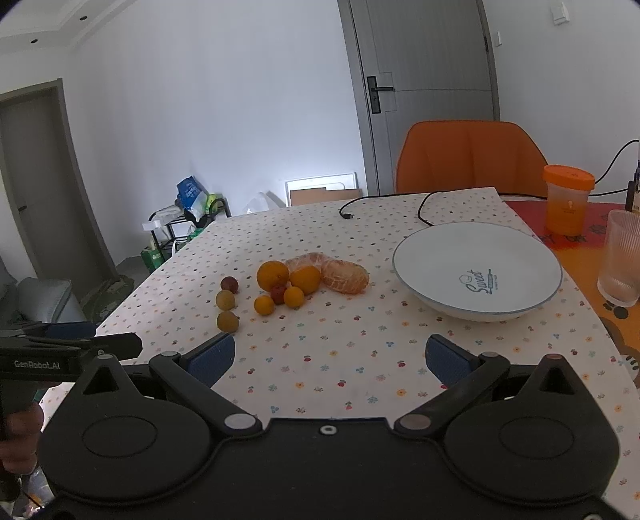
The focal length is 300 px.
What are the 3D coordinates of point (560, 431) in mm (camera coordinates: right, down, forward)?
(50, 36, 42)

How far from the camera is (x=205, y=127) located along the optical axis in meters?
1.75

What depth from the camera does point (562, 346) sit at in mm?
216

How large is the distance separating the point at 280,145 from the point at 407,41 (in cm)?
102.7

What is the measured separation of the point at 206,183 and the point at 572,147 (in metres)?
2.17

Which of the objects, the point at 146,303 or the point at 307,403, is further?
the point at 146,303

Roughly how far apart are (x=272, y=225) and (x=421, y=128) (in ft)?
1.68

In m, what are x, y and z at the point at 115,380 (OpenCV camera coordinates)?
(-0.058, 0.031, 0.061)

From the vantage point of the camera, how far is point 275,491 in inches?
1.50

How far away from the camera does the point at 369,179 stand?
179.0 centimetres

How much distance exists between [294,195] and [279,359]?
5.566ft

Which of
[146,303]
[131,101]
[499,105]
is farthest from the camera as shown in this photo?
[131,101]

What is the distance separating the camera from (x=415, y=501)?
3.5 centimetres

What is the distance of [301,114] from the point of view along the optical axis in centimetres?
165.3

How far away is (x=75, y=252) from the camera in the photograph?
1.91m

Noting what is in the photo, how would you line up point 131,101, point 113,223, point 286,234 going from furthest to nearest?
1. point 113,223
2. point 131,101
3. point 286,234

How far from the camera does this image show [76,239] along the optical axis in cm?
191.7

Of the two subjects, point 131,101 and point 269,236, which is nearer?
point 269,236

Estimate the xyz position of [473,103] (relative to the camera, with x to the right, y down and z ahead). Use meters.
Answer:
(0.856, -0.968, 1.435)

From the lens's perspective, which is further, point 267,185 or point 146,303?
point 267,185

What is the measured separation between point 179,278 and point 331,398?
37.2cm

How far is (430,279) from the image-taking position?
1.130 feet

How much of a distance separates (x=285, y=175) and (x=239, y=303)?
1623 millimetres
